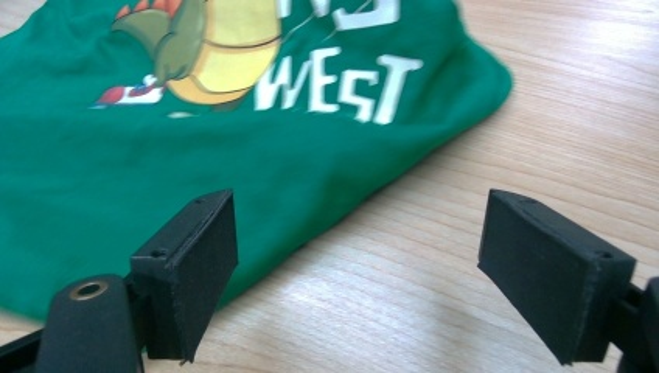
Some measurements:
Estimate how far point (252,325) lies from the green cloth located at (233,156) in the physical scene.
0.072 meters.
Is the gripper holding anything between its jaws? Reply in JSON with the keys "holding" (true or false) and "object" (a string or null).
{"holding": false, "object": null}
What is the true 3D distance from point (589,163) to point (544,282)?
0.107 meters.
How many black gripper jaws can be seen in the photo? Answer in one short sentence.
Two black gripper jaws can be seen.
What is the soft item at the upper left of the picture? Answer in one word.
Cloth
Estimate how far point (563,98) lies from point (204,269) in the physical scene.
0.188 meters.
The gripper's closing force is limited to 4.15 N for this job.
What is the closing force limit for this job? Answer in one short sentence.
The closing force limit is 4.15 N.
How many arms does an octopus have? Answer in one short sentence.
An octopus has eight arms.
